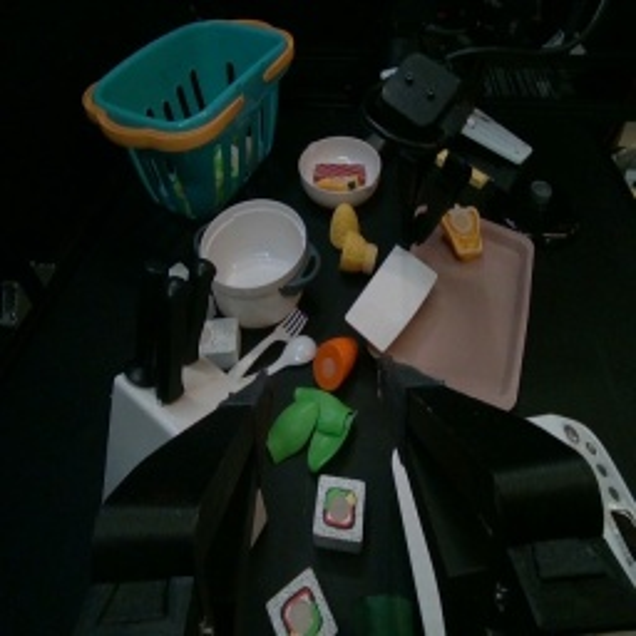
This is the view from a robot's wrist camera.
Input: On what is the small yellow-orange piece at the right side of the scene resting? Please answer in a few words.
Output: On the pinkish tray
Input: Of the white bowl at 259,244 and the carrot at 331,363, which lies nearer to the camera?
Output: carrot
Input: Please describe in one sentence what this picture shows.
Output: The picture shows a dark surface holding toy food pieces, a basket, a pot, a bowl, a tray and utensils, with black gripper parts in the foreground.
Input: Out of pixel 590,398 and pixel 316,103, which is closer in?
Output: pixel 590,398
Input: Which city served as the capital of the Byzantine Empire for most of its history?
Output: Constantinople served as the capital of the Byzantine Empire for most of its history.
Input: From this vantage point, how far off is the point at 478,324 (centimeters)? Number only.
Output: 44.7
Input: What's the distance to pixel 63,361 from the camera position (centimeters)? Number only.
Output: 45.6
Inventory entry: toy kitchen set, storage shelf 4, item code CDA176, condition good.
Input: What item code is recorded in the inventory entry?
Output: The recorded item code is CDA176.
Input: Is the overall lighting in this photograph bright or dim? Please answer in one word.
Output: Dim
